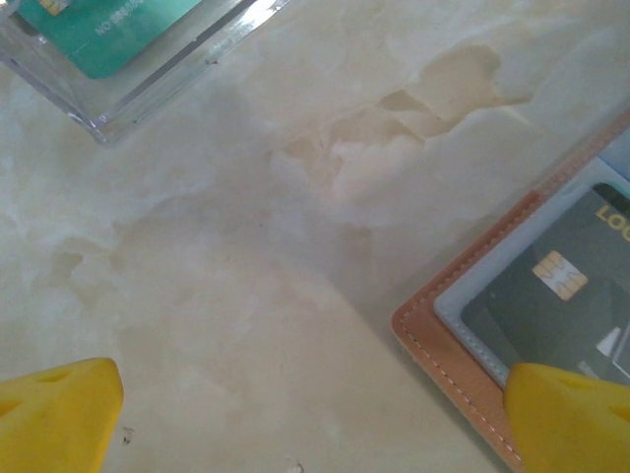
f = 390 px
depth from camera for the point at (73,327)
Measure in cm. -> 13.9 centimeters.
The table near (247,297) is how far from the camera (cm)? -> 12.7 centimeters.
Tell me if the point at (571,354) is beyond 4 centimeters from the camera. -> Yep.
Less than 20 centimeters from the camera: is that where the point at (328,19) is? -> Yep.
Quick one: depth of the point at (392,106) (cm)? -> 12.9 centimeters.
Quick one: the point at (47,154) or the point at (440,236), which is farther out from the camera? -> The point at (47,154).
